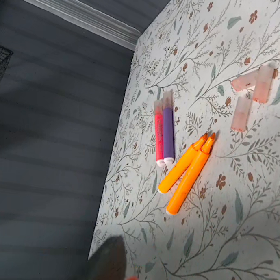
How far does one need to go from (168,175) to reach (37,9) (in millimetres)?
630

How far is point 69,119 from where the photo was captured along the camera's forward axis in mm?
779

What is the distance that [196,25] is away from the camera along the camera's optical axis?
47.5cm

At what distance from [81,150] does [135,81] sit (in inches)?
8.42

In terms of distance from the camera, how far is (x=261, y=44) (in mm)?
291

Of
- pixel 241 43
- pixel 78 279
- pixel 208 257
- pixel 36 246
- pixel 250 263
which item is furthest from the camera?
pixel 36 246

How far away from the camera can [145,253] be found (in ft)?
1.447

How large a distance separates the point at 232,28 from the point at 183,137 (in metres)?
0.170

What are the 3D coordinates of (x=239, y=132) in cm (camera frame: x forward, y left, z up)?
(29.7, -11.2, 0.7)

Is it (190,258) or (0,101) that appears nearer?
(190,258)

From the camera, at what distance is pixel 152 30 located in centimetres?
71.4

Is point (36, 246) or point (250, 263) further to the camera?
point (36, 246)

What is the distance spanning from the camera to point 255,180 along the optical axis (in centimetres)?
25.7

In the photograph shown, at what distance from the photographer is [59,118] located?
0.770 metres

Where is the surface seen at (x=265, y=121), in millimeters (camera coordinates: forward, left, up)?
(260, -128, 17)

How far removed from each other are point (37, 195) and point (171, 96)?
0.405 meters

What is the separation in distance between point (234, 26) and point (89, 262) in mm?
350

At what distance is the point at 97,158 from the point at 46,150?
120 mm

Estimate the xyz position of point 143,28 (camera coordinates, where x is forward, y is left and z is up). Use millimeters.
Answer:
(860, -12, 332)

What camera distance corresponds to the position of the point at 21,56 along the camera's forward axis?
2.509 feet

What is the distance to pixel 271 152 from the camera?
0.245 m

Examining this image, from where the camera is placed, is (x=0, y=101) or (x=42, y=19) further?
(x=42, y=19)

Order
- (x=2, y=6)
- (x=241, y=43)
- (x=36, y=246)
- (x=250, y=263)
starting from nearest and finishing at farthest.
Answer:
(x=250, y=263) < (x=241, y=43) < (x=36, y=246) < (x=2, y=6)
